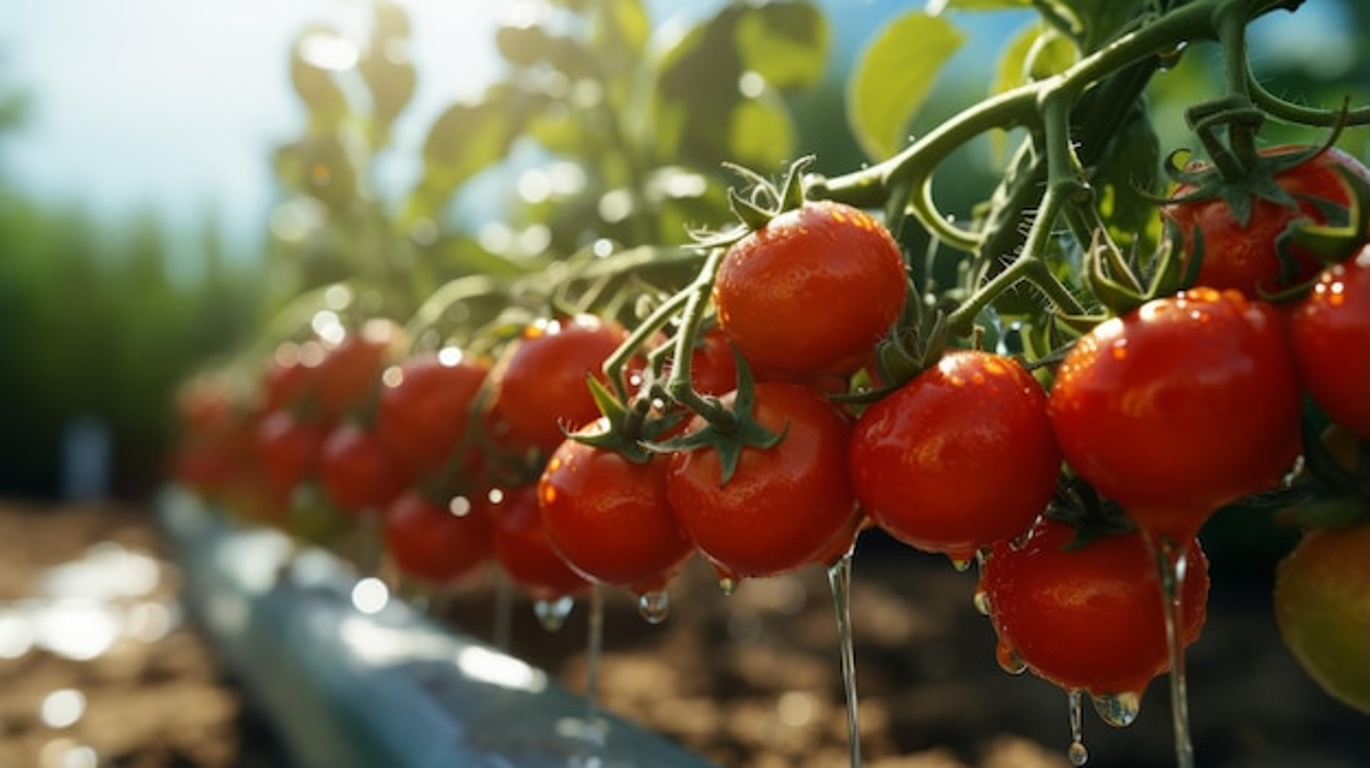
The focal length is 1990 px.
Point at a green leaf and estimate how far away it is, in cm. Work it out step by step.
Location: (896, 79)
Opposite edges: (861, 147), (933, 16)
Size in pixels = sqrt((933 - 861)^2 + (147 - 16)^2) = 149 px
Physical size ≈ 4.1 cm
Distance from the camera = focal length * physical size / size in pixels = 1990 * 4.1 / 149 = 54.8 cm
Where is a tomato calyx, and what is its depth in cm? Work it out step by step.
Location: (725, 427)
Opposite edges: (648, 449), (753, 408)
Size in pixels = sqrt((753 - 648)^2 + (449 - 408)^2) = 113 px
Physical size ≈ 2.0 cm
Distance from the camera = focal length * physical size / size in pixels = 1990 * 2.0 / 113 = 35.2 cm
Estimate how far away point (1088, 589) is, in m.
0.340
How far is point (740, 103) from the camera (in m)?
0.701
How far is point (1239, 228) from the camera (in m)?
0.328
